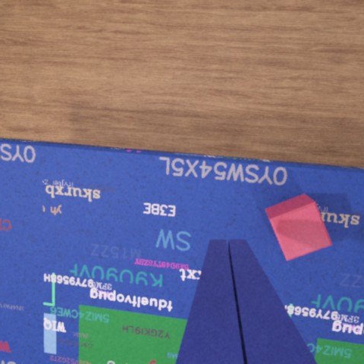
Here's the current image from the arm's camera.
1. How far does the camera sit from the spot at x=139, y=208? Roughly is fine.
21 cm.
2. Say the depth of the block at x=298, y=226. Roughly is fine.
Roughly 16 cm from the viewpoint.
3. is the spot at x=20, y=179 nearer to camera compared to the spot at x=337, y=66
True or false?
true
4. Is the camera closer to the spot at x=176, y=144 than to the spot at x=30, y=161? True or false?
false
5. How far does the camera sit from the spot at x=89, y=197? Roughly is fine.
About 21 cm.
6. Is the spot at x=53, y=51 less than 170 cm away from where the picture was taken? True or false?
true
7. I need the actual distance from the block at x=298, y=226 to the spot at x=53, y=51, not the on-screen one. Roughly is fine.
Straight line: 98 cm.
